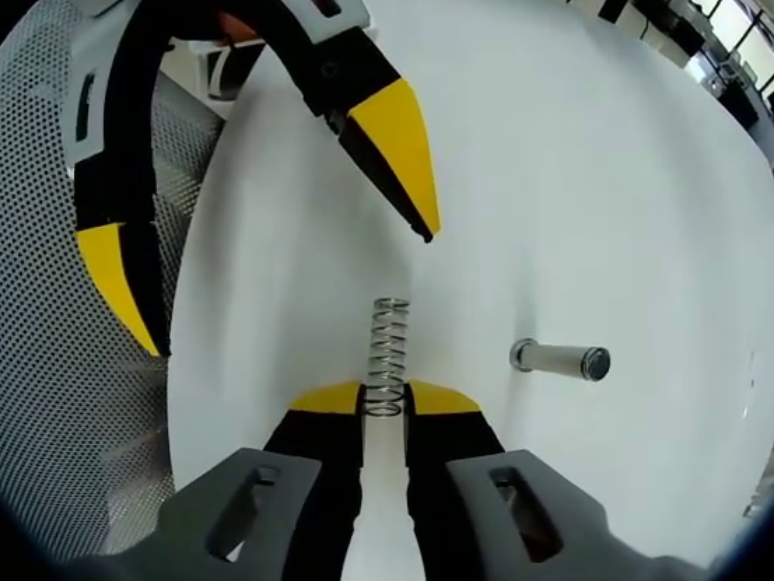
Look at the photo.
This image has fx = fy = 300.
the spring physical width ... 1.6 centimetres
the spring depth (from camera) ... 12.8 centimetres
